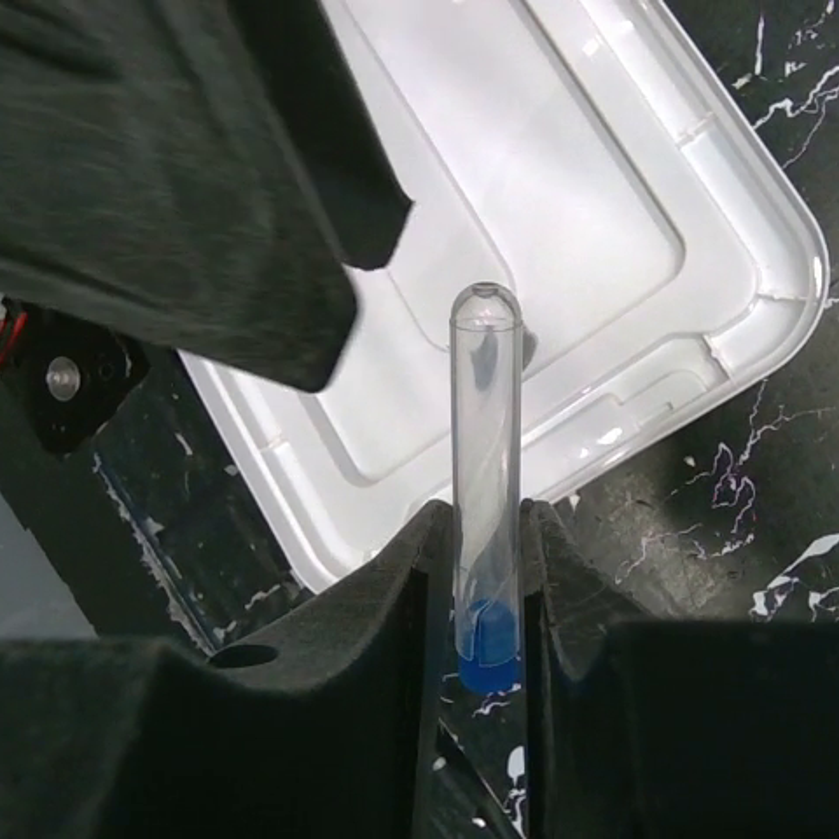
Direction in the image for moving the tube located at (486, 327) to the white tray located at (595, 182)? Select up or down.
1: up 2: down
1
Does the tube measure less than 3 cm in width?
1: Yes 2: No
1
Identify the direction, left or right, in which the white tray located at (595, 182) must move to be horizontally centred in the picture.
1: right 2: left
2
To be at the white tray located at (595, 182), must the tube go farther from the camera or closer to it?
1: closer 2: farther
2
